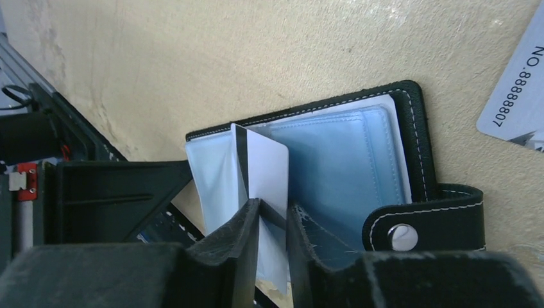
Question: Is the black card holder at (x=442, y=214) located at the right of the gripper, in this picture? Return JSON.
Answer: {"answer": true}

